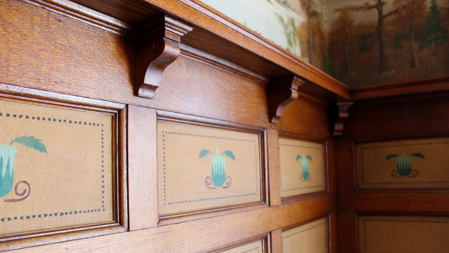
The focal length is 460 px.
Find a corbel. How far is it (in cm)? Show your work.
Location: (157, 51)
Edges: (139, 95), (171, 16)
Apparent span = √((171 − 139)² + (95 − 16)²) = 85 px
Real span ≈ 19.1 cm
Distance = focal length × real span / apparent span = 460 × 19.1 / 85 = 103.4 cm
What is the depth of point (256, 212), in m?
1.368
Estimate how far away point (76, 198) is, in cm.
94.1
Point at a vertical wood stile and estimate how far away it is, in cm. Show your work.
Location: (142, 168)
Edges: (140, 107), (143, 228)
Apparent span = √((143 − 140)² + (228 − 107)²) = 121 px
Real span ≈ 27.7 cm
Distance = focal length × real span / apparent span = 460 × 27.7 / 121 = 105.3 cm
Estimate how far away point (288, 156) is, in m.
1.618
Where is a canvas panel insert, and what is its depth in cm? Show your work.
Location: (206, 167)
Edges: (157, 166), (260, 169)
Apparent span = √((260 − 157)² + (169 − 166)²) = 103 px
Real span ≈ 27.6 cm
Distance = focal length × real span / apparent span = 460 × 27.6 / 103 = 123.3 cm
